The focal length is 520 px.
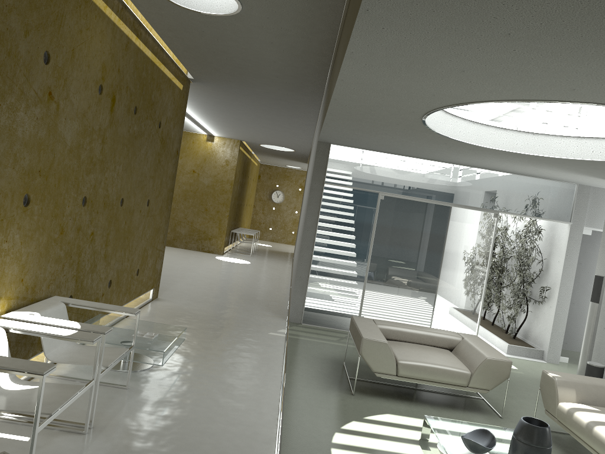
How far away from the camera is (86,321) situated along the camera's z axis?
5.03 metres

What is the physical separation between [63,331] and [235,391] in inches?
69.7

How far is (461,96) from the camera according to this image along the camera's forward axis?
3.86m

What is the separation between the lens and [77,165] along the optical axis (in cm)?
440

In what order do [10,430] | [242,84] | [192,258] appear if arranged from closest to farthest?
[10,430], [242,84], [192,258]

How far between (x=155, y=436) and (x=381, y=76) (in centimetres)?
294

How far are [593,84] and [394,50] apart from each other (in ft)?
3.93

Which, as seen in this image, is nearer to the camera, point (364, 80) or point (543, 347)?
point (364, 80)

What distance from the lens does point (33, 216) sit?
3.81m

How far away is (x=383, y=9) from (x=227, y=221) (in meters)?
12.7

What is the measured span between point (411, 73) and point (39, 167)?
106 inches

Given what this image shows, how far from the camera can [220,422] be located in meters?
3.98

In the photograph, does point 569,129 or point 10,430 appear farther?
point 569,129

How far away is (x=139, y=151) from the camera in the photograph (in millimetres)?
5974

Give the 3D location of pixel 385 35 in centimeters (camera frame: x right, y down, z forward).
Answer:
(45, -104, 285)

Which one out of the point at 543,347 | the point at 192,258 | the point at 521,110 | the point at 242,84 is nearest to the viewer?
the point at 521,110

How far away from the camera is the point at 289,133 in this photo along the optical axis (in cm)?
1176

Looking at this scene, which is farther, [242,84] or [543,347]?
[543,347]

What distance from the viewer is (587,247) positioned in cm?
798

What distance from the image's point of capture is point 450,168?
7.71 m

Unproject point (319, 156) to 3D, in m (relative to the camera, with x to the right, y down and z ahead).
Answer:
(0.26, -1.03, 7.69)

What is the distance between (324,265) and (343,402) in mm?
3111

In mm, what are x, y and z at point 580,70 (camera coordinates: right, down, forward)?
(1534, -865, 2891)
